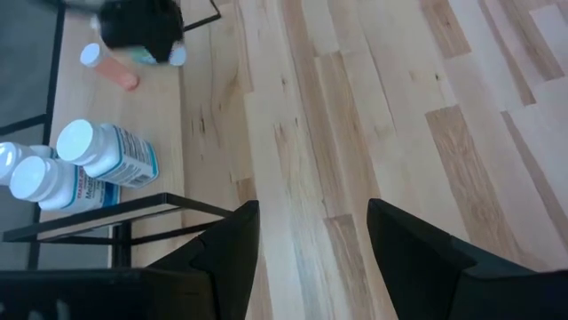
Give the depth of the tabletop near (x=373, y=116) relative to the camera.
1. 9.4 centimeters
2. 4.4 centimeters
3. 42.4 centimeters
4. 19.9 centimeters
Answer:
3
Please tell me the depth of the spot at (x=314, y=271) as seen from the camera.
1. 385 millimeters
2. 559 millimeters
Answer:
1
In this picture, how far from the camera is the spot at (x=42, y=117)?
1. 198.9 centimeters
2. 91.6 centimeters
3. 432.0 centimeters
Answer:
1
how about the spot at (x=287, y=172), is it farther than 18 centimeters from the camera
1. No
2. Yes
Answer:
2
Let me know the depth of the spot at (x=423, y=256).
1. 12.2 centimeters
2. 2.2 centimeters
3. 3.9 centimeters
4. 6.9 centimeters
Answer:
4
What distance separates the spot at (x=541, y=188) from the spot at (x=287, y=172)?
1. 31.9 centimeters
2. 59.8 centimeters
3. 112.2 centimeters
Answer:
1
